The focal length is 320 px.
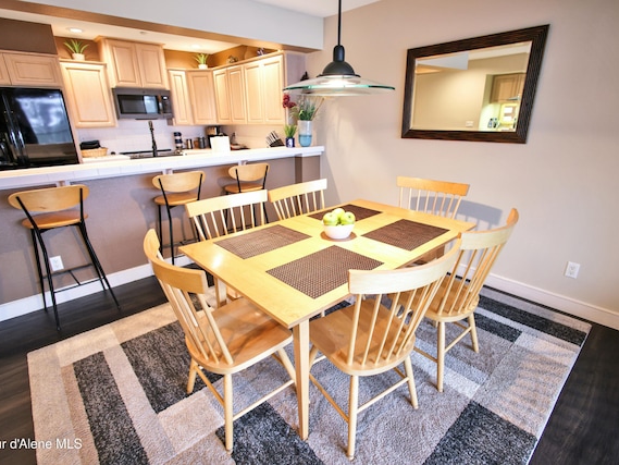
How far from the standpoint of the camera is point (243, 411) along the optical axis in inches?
56.4

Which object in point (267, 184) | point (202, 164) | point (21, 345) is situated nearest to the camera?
point (21, 345)

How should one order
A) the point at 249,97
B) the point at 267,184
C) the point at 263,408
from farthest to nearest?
1. the point at 249,97
2. the point at 267,184
3. the point at 263,408

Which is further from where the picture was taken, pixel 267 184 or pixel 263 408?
pixel 267 184

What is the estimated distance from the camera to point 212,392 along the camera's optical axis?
1.56m

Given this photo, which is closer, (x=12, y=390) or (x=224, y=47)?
(x=12, y=390)

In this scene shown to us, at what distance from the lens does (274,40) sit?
3.15 metres

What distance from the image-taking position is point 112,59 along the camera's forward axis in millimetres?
4291

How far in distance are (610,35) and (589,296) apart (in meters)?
1.71

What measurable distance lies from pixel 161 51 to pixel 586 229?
5.47 metres

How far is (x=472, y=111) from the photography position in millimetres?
2478

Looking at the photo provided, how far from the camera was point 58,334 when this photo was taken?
2.25 meters

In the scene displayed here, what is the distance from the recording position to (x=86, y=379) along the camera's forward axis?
6.04 ft

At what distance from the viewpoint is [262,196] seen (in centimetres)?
221

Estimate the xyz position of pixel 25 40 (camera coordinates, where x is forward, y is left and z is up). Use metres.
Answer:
(3.67, 3.20, 2.16)

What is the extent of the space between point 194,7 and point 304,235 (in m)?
2.20

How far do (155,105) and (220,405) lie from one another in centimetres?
462

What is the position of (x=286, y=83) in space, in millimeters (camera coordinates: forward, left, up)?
(3673, 260, 1724)

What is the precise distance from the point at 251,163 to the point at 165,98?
8.43ft

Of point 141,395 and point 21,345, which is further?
point 21,345

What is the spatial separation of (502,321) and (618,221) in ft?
3.22

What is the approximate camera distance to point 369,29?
3.04 metres

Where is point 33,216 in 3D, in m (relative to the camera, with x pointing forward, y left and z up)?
(2.37, 2.01, 0.12)
